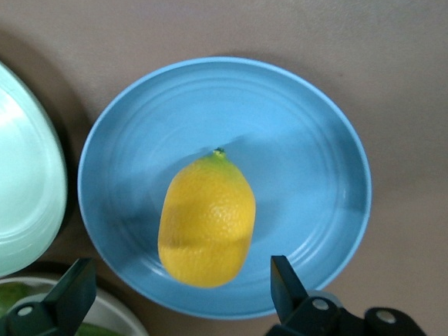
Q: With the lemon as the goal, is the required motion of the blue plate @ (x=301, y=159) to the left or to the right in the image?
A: left
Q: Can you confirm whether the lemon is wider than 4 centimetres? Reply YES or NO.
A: YES
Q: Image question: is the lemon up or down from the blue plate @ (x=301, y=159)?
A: down
